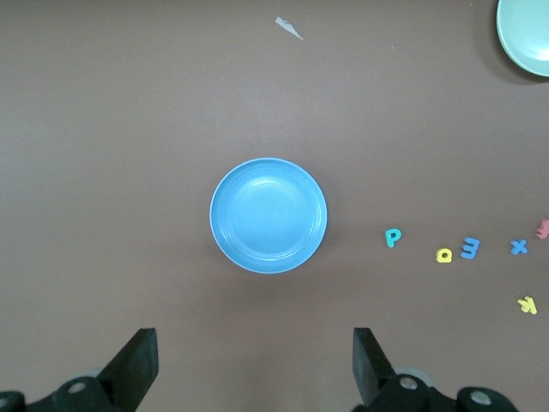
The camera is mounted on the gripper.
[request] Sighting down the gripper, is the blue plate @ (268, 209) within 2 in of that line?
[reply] Yep
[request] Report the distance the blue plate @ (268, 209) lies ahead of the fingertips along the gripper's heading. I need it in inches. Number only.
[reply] 16.4
